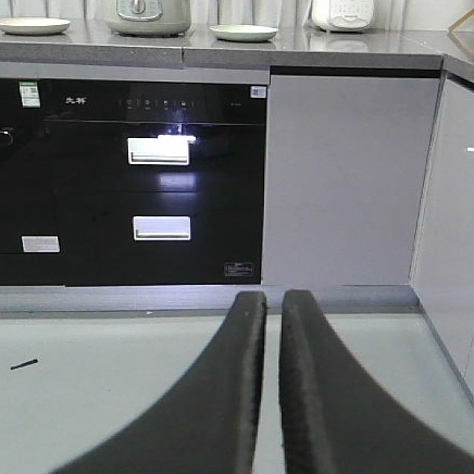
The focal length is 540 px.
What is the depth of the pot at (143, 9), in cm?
153.7
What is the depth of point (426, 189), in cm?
154.8
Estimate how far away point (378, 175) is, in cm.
156.4
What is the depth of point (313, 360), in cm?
8.9
